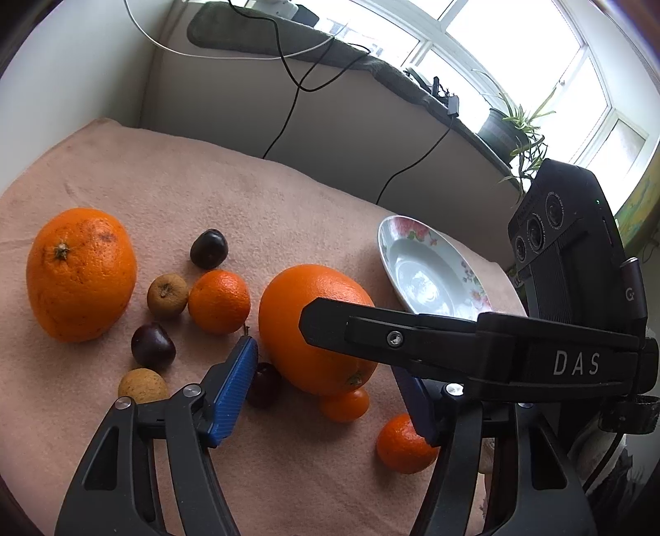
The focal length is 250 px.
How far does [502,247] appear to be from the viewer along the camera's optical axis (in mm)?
689

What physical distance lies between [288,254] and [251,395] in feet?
0.396

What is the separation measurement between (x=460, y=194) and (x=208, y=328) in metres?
0.589

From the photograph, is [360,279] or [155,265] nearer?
[155,265]

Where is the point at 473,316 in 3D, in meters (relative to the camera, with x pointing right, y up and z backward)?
(0.176, -0.049, -0.261)

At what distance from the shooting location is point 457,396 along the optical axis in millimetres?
68

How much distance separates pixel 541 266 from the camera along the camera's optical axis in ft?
0.328

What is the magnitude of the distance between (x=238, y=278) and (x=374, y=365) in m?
0.087

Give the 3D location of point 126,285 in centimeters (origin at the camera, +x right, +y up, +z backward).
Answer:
(-9.9, -0.5, -9.8)

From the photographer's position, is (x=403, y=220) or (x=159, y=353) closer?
(x=159, y=353)

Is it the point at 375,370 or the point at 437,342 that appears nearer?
the point at 437,342

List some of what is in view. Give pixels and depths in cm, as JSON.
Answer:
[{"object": "cloth-covered bench", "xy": [289, 197], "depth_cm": 25.6}]

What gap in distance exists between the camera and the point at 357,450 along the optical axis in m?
0.127

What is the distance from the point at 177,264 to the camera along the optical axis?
15.2 centimetres

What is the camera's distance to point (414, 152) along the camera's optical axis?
1.411 ft

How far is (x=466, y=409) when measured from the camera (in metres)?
0.061

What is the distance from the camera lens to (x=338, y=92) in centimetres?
33.5

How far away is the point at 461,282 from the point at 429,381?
0.258 meters
